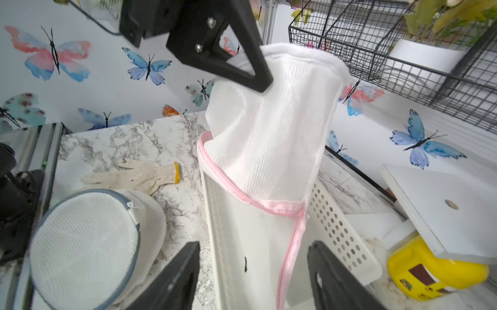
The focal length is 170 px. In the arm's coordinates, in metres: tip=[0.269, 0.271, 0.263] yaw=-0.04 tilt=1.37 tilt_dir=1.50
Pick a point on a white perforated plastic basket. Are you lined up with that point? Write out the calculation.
White perforated plastic basket: at (344, 227)
Going straight down, the gripper lands: below the image
Gap right in the image ≈ 0.203 m
Gap up in the image ≈ 0.134 m
Image right, in the arm's axes = (cos(yaw), sin(yaw)) = (cos(-0.04), sin(-0.04)) = (0.999, -0.040)
Image up, in the arm's axes = (-sin(yaw), cos(yaw)) = (0.040, 0.999)
Move = gap right * image right + gap up * image up = 0.203 * (0.999, -0.040) + 0.134 * (0.040, 0.999) = (0.208, 0.126) m
Target = tip + move = (0.269, 0.271) + (0.208, 0.126) = (0.477, 0.397) m
Length of the move = sqrt(0.208^2 + 0.126^2) = 0.243 m
Lined up (within 0.02 m)? 0.243 >= 0.02, so no
